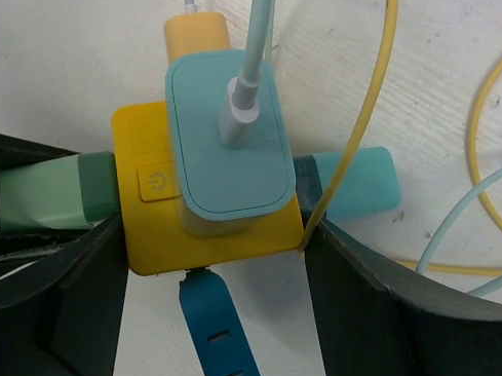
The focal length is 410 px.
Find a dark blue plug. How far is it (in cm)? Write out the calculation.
Position in the image: (221, 343)
Endpoints: (198, 355), (245, 337)
Span in pixels = √((245 − 198)² + (355 − 337)²) = 50 px
True span ≈ 1.6 cm
Distance = focal length × true span / span in pixels = 410 × 1.6 / 50 = 13.1 cm
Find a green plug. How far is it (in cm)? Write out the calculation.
Position in the image: (52, 193)
Endpoints: (52, 160), (59, 229)
Span in pixels = √((59 − 52)² + (229 − 160)²) = 69 px
True span ≈ 2.5 cm
Distance = focal length × true span / span in pixels = 410 × 2.5 / 69 = 14.9 cm
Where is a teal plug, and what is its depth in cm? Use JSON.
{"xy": [354, 184], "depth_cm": 15.0}
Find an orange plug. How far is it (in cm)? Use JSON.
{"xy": [193, 36], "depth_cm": 16.1}
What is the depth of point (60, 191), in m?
0.145
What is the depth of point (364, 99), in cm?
18.8
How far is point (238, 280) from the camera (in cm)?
21.8
